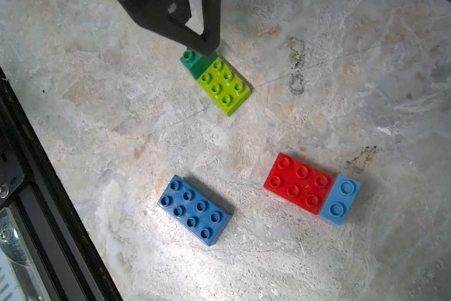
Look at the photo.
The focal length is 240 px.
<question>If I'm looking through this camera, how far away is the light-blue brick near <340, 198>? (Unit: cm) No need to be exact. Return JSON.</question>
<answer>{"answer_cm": 17}</answer>
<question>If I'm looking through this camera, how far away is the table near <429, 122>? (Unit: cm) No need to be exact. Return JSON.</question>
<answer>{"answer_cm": 19}</answer>
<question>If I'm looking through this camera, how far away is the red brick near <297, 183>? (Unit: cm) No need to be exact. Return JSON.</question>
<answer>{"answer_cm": 19}</answer>
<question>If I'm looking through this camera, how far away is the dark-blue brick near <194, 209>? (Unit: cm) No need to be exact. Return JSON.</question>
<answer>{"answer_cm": 22}</answer>
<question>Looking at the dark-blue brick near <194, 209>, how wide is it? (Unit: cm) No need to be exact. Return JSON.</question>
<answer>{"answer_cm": 3}</answer>
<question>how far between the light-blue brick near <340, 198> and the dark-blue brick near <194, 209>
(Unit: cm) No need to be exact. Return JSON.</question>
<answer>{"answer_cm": 12}</answer>
